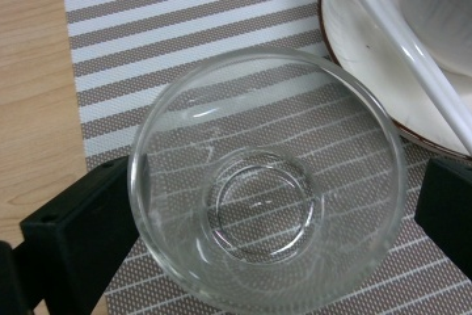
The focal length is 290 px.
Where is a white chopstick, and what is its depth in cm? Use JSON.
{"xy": [446, 108], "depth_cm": 13.3}
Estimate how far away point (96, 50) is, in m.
0.188
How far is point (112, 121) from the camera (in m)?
0.172
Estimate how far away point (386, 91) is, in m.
0.150
